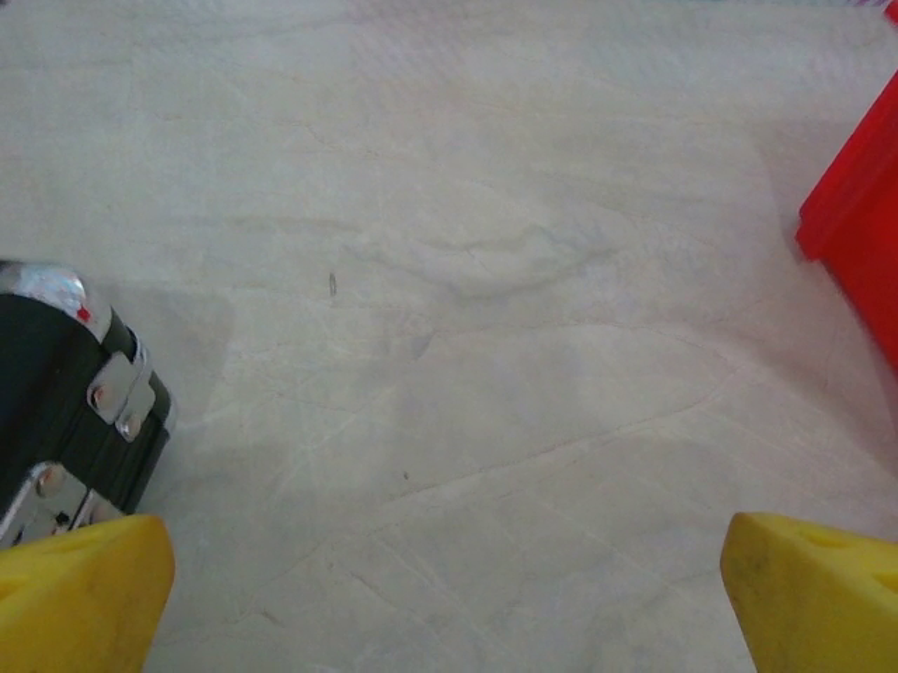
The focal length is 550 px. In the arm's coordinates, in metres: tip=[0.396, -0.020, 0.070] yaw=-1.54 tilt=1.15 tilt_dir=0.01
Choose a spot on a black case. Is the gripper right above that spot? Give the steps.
Black case: at (89, 414)
Where the gripper would land: (434, 620)
Error right in the picture ≈ -0.072 m
Error up in the picture ≈ 0.027 m
Picture right, in the arm's axes = (cos(yaw), sin(yaw)) = (cos(-1.54), sin(-1.54)) = (0.031, -1.000)
Picture up, in the arm's axes = (-sin(yaw), cos(yaw)) = (1.000, 0.031)
Move = error right × picture right + error up × picture up = -0.072 × (0.031, -1.000) + 0.027 × (1.000, 0.031) = (0.025, 0.073) m
New position = tip + move = (0.396, -0.020) + (0.025, 0.073) = (0.421, 0.053) m
Length of the move = √(0.025² + 0.073²) = 0.077 m
Lined up (within 0.02 m)? 0.077 ≥ 0.02, so no
